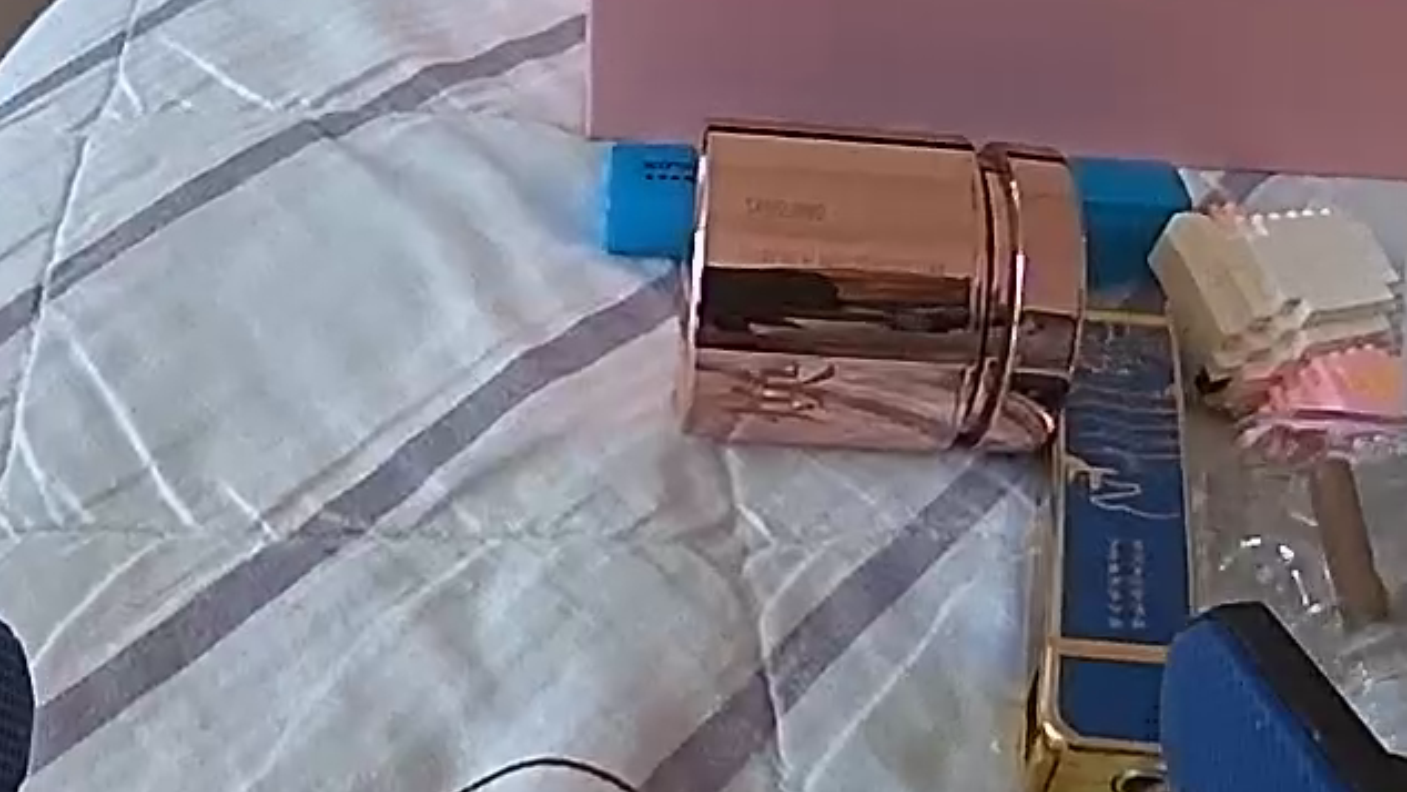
Width of the rose-gold cream jar please. [mm] about 52 millimeters
Along the viewing direction, how far away is the rose-gold cream jar in mm? about 172 millimeters
